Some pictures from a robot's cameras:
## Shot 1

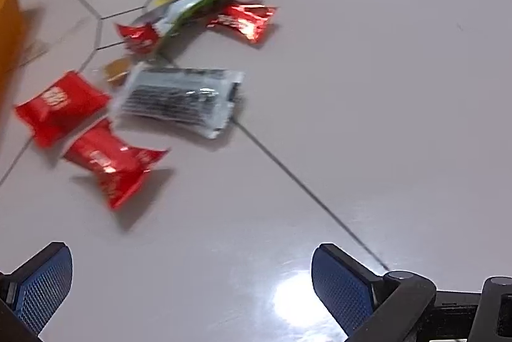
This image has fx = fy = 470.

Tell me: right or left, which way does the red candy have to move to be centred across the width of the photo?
right
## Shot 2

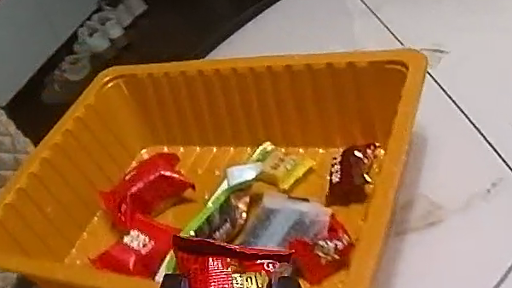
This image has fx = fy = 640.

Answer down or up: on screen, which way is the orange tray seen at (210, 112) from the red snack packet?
up
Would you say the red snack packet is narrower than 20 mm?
No.
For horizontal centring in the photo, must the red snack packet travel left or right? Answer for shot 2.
right
